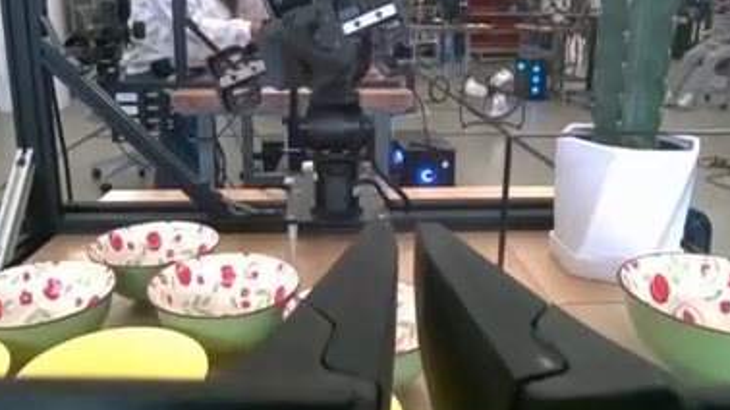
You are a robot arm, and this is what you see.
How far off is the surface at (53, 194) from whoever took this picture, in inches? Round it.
29 inches

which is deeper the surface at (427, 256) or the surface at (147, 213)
The surface at (147, 213)

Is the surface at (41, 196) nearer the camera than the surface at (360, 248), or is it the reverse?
The surface at (360, 248)

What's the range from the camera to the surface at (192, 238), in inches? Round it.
24 inches

